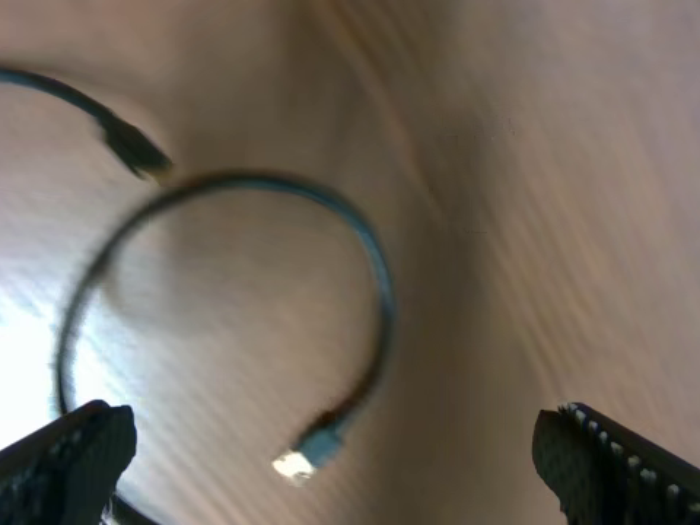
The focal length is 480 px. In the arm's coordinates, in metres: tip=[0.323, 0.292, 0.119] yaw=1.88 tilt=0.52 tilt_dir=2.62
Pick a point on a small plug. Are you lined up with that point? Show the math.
Small plug: at (298, 464)
Spot straight below the gripper: (221, 303)
Offset right in the image ~ 0.038 m
Offset up in the image ~ -0.089 m
Image right, in the arm's axes = (cos(yaw), sin(yaw)) = (cos(1.88), sin(1.88)) = (-0.304, 0.953)
Image up, in the arm's axes = (-sin(yaw), cos(yaw)) = (-0.953, -0.304)
Move = offset right * image right + offset up * image up = 0.038 * (-0.304, 0.953) + (-0.089) * (-0.953, -0.304) = (0.073, 0.063) m
New position = tip + move = (0.323, 0.292) + (0.073, 0.063) = (0.396, 0.355) m
Distance to move = sqrt(0.073**2 + 0.063**2) = 0.096 m
Lined up (within 0.02 m)? 0.096 >= 0.02, so no
